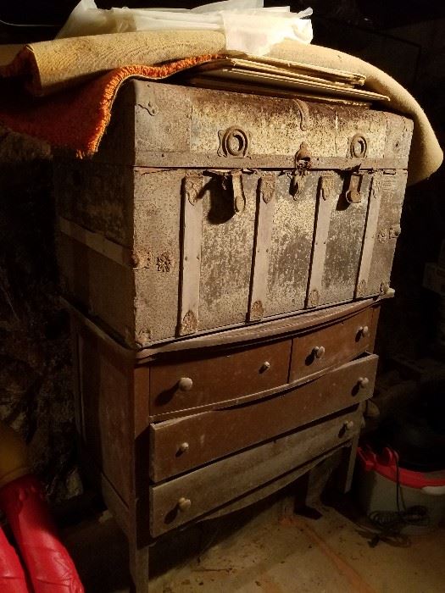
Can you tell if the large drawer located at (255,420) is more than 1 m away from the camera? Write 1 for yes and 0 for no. 1
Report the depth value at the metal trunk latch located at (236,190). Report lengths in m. 1.8
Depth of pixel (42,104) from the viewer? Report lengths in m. 1.7
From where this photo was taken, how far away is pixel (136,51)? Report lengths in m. 1.6
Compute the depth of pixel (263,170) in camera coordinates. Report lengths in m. 1.8
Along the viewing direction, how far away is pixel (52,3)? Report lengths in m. 2.1
